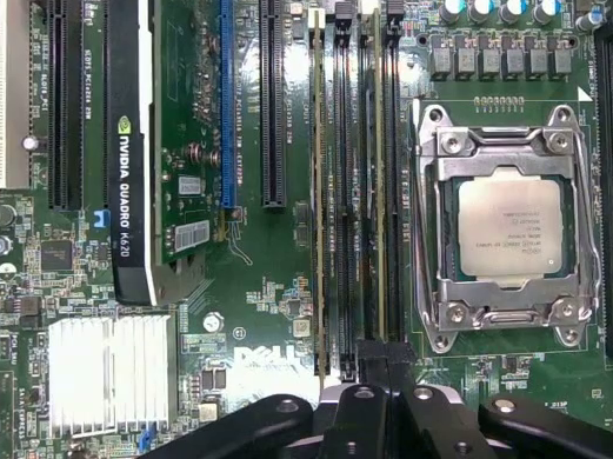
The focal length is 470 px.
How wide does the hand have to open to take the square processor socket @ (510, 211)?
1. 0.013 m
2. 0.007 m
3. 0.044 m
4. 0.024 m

3

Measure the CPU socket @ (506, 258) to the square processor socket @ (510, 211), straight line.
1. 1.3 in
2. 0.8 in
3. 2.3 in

2

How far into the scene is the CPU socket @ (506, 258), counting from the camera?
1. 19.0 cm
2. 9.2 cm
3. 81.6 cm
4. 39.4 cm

1

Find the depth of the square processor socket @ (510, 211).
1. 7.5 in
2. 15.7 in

1

